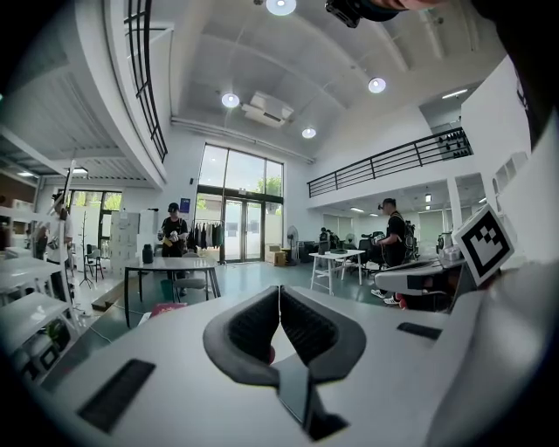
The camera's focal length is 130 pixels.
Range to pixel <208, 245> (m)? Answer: 3.77
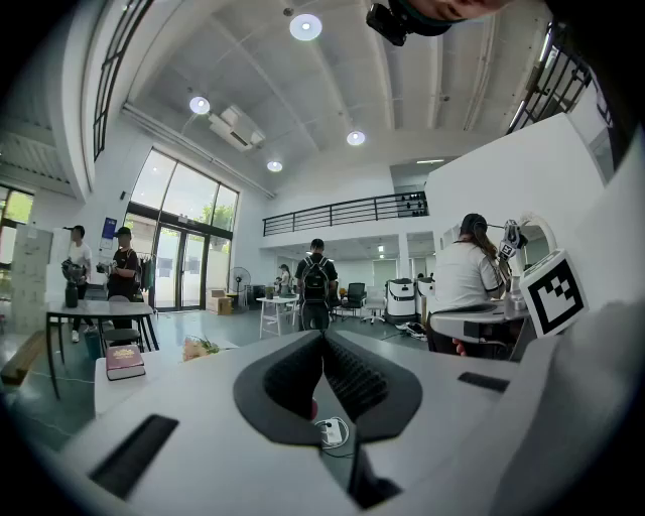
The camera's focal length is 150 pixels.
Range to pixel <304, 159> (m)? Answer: 5.80
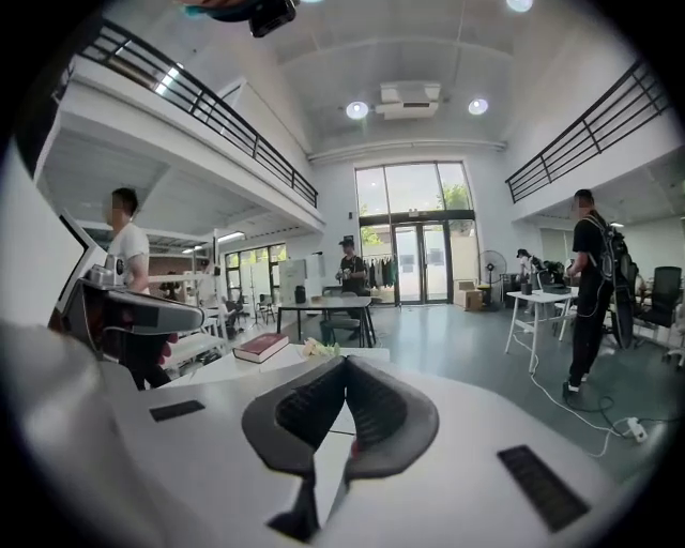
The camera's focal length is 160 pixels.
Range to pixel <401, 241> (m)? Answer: 4.58
